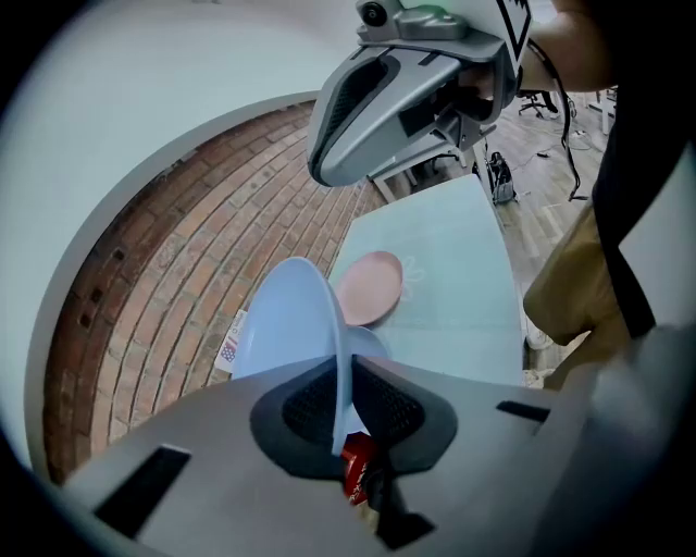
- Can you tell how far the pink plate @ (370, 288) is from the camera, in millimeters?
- About 562 mm from the camera.
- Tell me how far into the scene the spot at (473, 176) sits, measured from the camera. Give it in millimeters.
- The depth is 514 mm.
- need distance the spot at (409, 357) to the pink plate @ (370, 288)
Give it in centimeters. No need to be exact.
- Somewhere around 26 cm.
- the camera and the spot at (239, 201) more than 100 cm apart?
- no
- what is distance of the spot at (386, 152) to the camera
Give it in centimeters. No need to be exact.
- Approximately 9 cm.
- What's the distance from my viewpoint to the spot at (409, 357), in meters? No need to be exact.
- It's roughly 0.36 m from the lens.
